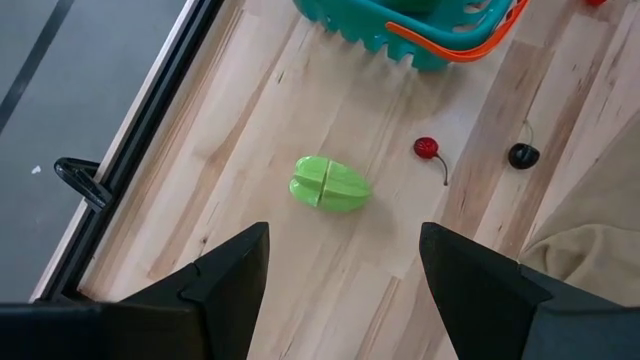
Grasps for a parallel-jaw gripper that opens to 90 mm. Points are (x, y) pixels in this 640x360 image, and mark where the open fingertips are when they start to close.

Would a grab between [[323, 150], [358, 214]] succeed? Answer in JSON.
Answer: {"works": true}

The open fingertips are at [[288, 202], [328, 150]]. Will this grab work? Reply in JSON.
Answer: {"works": true}

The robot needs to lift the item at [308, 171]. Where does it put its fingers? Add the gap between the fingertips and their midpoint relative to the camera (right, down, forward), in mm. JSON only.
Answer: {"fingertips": [[319, 218], [343, 157]], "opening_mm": 68, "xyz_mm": [10, 5, 335]}

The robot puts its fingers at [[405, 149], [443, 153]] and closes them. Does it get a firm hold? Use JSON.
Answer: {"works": true}

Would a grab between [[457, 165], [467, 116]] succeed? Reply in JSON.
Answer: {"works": false, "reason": "misses"}

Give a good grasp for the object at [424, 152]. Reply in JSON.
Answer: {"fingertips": [[397, 134], [453, 163]]}

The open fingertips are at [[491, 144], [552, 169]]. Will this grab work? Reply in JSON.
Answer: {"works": true}

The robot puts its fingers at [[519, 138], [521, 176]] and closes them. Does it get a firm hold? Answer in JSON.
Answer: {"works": true}

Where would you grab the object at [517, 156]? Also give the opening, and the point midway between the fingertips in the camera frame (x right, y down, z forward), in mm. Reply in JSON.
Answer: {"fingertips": [[510, 136], [531, 178]], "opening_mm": 47, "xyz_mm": [198, -26, 320]}

